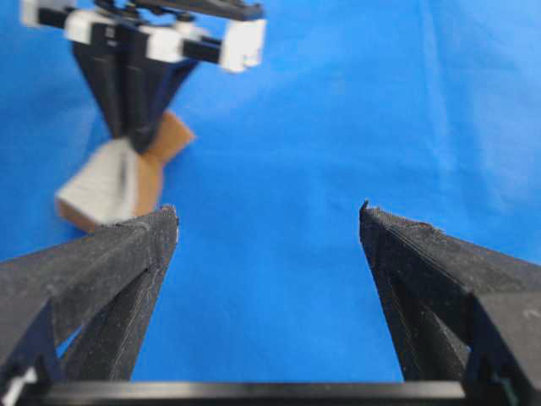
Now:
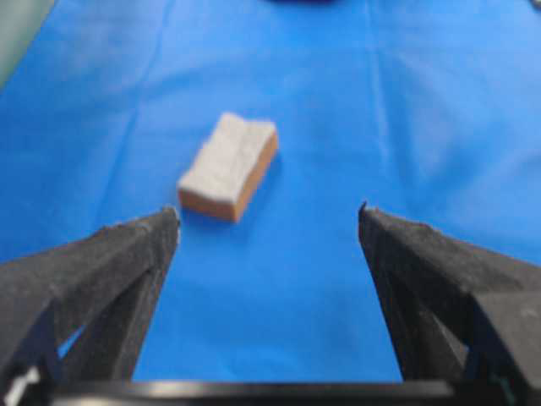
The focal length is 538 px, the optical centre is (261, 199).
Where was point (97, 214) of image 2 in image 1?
hidden
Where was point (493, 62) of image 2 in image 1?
out of view
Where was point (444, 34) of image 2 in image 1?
out of view
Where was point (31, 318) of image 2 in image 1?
on the gripper
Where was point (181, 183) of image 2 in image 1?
hidden
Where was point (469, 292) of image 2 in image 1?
on the gripper
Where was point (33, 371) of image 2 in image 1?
on the gripper
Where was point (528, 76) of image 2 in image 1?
out of view
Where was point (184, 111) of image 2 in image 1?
hidden
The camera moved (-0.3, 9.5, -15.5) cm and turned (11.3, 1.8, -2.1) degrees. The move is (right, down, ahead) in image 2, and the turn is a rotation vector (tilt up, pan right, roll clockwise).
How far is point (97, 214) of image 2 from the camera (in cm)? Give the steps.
In image 1: hidden, so can't triangulate
Estimated depth ≈ 47.8 cm
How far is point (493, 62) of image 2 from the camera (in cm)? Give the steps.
In image 1: out of view, so can't triangulate
Estimated depth ≈ 60.2 cm
